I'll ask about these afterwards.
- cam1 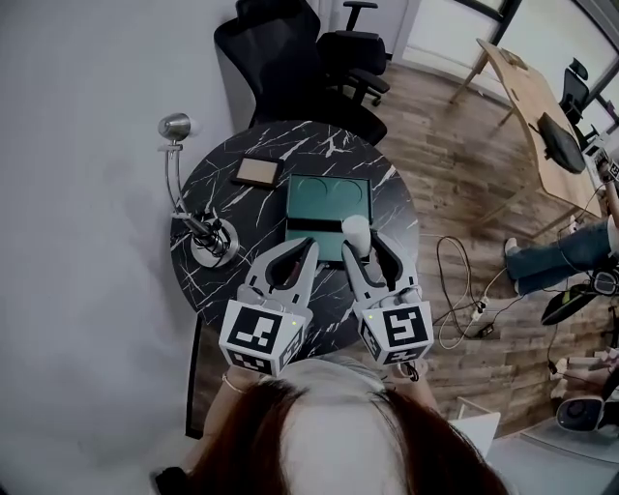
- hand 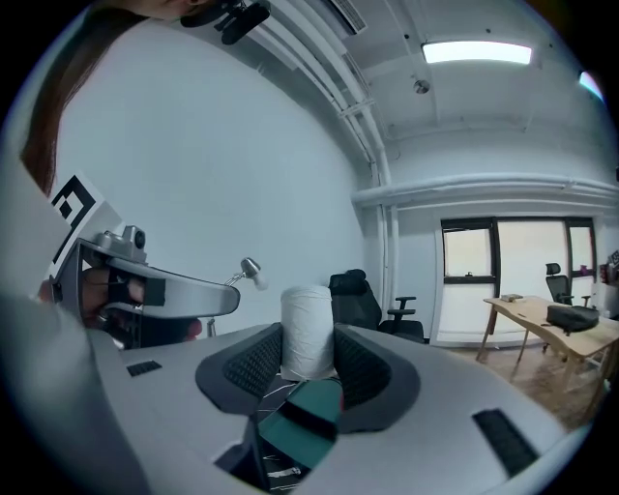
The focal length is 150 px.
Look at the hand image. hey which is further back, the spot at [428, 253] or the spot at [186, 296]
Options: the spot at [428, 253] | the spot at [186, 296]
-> the spot at [428, 253]
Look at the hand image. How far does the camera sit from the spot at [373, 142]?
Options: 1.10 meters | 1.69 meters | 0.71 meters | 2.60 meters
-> 1.69 meters
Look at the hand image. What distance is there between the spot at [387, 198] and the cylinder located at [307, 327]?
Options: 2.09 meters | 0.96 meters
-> 2.09 meters
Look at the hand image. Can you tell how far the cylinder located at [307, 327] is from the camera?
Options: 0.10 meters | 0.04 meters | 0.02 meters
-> 0.10 meters
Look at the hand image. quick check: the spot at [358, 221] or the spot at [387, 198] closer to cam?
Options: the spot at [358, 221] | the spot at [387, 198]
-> the spot at [387, 198]
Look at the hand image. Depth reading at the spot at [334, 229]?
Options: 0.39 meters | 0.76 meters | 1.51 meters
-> 1.51 meters
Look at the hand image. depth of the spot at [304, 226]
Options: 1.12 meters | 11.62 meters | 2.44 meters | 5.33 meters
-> 1.12 meters
